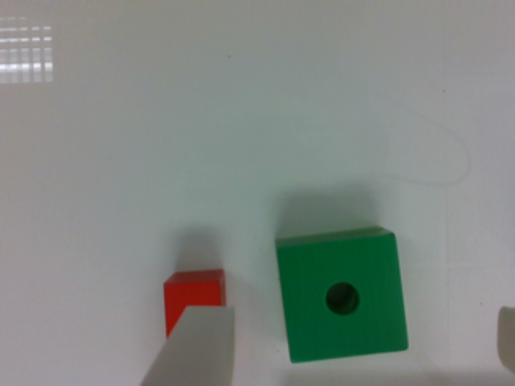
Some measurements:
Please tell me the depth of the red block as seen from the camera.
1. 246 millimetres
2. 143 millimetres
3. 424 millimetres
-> 1
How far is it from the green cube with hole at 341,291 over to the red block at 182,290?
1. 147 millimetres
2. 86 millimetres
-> 2
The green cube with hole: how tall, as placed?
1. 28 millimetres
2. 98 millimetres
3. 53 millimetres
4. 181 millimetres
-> 1
